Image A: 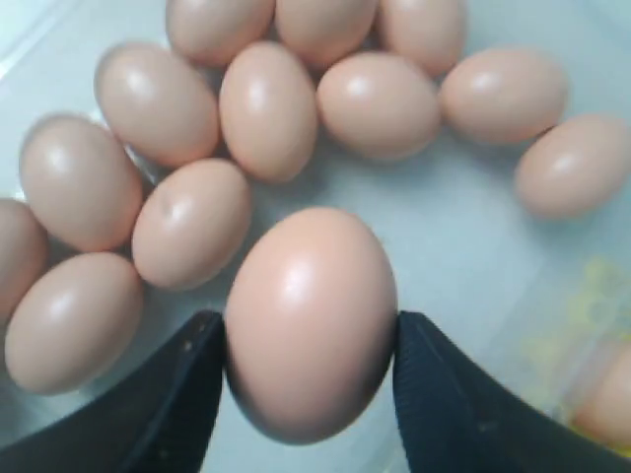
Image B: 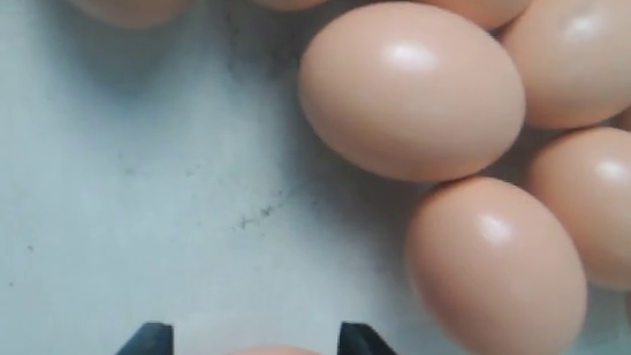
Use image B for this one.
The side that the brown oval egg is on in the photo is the right.
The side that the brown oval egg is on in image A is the left.
